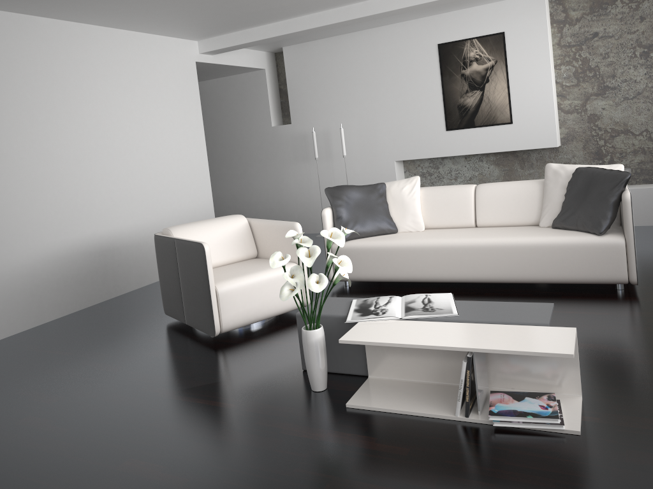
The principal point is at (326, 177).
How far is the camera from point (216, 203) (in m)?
8.22

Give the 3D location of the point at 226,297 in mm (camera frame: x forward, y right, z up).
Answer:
(3579, -636, -765)

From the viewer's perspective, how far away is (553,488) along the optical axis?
1.83 metres

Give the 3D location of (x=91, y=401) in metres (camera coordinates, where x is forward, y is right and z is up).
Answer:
(2.91, -1.22, -1.17)

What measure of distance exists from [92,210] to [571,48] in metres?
5.13

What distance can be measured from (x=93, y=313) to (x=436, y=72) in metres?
4.37

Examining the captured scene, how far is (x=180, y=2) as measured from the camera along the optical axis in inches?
186

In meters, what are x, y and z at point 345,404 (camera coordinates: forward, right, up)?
(2.57, 0.09, -1.04)

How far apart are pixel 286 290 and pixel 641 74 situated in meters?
4.99

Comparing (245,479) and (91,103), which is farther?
(91,103)

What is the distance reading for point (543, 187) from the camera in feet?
14.5

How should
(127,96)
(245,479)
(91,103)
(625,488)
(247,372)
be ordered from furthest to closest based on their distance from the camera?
(127,96) > (91,103) > (247,372) > (245,479) > (625,488)

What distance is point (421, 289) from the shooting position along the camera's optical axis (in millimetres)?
4293

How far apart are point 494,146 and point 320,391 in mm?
4258

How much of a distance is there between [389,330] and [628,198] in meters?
2.02

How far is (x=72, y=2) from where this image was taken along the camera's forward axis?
14.3 feet

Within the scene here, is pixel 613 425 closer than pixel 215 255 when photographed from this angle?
Yes

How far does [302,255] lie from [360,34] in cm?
483

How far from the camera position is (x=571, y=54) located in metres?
6.06

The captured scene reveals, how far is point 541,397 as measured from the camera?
233 cm

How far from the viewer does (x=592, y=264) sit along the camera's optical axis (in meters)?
3.72

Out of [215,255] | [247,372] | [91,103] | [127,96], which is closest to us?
[247,372]

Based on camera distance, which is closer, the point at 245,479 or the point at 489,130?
the point at 245,479
